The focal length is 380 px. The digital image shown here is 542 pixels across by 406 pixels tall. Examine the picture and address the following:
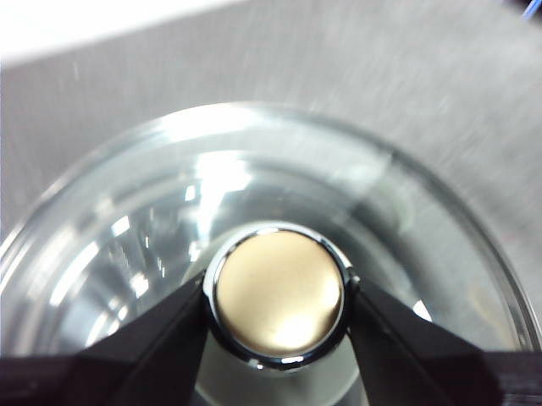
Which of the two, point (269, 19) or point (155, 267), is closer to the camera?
point (155, 267)

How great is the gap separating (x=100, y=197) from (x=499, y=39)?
716mm

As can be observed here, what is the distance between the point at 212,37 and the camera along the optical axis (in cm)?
56.8

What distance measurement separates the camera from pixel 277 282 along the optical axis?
106mm

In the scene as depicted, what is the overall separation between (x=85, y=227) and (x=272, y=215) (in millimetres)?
113

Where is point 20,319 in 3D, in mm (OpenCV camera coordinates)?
(-117, 53, 176)

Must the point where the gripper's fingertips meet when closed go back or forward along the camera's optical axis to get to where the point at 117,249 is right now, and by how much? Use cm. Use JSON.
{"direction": "forward", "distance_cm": 8.5}

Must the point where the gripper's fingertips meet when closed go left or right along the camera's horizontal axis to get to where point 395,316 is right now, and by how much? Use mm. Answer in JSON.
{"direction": "right", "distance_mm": 29}

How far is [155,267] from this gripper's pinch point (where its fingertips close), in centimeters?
12.1

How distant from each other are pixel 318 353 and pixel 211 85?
46.6cm

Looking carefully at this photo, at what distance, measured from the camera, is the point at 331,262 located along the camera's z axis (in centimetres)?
11.2

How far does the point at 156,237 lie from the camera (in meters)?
0.23

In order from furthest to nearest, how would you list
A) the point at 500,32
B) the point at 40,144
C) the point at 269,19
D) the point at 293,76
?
the point at 500,32 > the point at 269,19 > the point at 293,76 > the point at 40,144

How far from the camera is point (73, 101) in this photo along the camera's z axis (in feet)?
1.51

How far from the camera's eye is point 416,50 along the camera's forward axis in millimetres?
616

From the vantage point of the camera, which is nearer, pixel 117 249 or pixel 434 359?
pixel 434 359

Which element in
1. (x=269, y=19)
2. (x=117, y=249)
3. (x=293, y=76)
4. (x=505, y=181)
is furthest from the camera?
(x=269, y=19)

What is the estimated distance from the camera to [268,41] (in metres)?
0.58

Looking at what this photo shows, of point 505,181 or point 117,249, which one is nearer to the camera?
point 117,249

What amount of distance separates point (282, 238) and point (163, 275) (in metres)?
0.14

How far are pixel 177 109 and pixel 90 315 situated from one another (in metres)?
0.33

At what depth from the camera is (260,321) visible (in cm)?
10.0

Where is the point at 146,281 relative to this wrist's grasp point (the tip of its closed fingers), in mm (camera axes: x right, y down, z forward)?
(-76, 19, 93)

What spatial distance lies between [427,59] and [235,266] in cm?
60.4

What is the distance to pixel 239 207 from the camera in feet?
0.83

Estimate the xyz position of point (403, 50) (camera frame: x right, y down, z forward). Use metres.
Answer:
(0.200, -0.243, 0.611)

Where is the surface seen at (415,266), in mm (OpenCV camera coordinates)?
(94, 43, 263)
